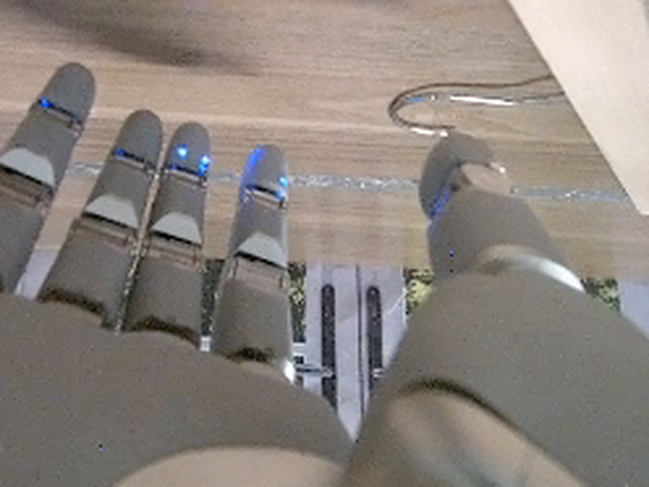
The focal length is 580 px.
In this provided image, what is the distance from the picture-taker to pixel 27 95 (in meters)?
0.23

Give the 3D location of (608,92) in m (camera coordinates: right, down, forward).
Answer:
(0.092, -0.047, 0.205)

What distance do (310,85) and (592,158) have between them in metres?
0.16

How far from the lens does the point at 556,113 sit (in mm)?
258

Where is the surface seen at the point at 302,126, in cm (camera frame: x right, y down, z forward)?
(-1.2, -5.0, 26.7)

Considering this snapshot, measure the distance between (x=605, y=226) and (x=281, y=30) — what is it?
33.6 centimetres

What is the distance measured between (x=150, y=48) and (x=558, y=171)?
227mm

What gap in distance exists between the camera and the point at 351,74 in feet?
0.72

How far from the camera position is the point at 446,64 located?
214mm

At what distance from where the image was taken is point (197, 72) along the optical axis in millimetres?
214

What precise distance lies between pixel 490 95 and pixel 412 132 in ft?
0.15

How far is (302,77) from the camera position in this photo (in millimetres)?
220

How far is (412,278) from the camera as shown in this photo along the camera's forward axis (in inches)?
24.24

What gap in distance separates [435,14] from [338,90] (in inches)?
2.24

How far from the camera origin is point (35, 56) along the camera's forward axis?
0.20 m

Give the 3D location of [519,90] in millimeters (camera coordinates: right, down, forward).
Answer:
(74, -56, 235)

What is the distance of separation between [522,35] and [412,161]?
120 millimetres

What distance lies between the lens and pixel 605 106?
0.22 m
